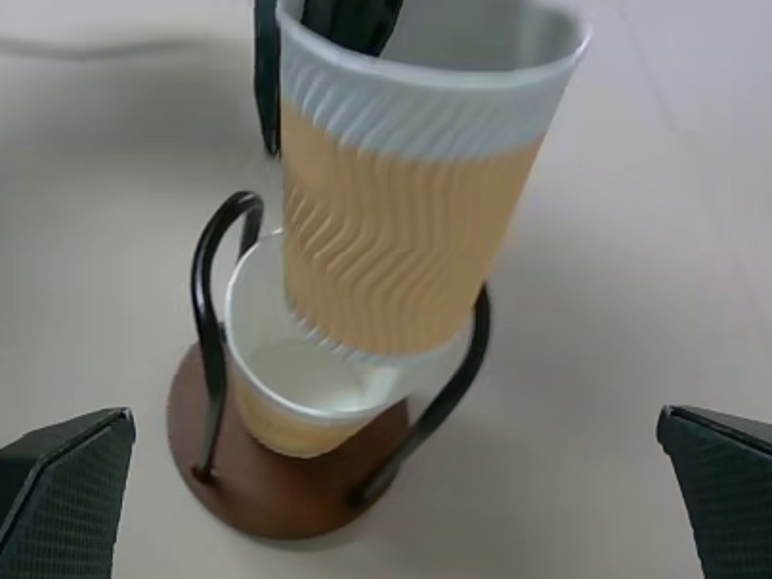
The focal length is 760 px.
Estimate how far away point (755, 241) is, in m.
0.428
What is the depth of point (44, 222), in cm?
35.4
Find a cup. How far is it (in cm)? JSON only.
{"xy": [413, 142], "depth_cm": 15.4}
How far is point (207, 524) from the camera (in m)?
0.311
